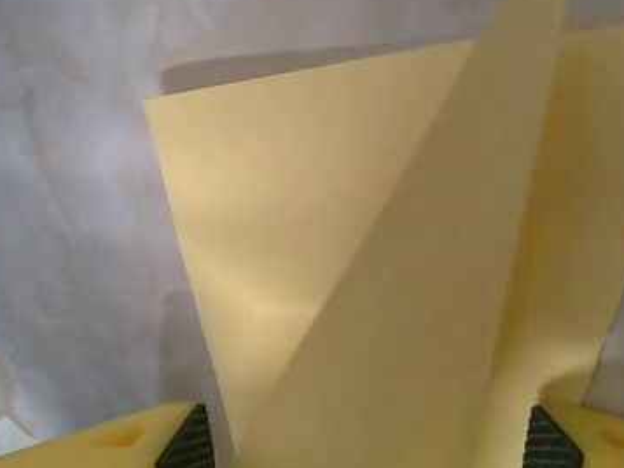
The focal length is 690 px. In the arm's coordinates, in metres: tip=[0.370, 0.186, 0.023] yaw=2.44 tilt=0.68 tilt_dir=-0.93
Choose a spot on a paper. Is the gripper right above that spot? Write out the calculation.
Paper: at (394, 290)
Going straight down, the gripper lands at: (420, 396)
Offset right in the image ~ -0.006 m
Offset up in the image ~ 0.016 m
Image right, in the arm's axes = (cos(yaw), sin(yaw)) = (cos(2.44), sin(2.44)) = (-0.764, 0.645)
Image up, in the arm's axes = (-sin(yaw), cos(yaw)) = (-0.645, -0.764)
Move = offset right * image right + offset up * image up = -0.006 * (-0.764, 0.645) + 0.016 * (-0.645, -0.764) = (-0.006, -0.016) m
Target = tip + move = (0.370, 0.186) + (-0.006, -0.016) = (0.364, 0.170) m
Distance to move = sqrt((-0.006)**2 + (-0.016)**2) = 0.017 m
Lined up (within 0.02 m)? 0.017 < 0.02, so yes
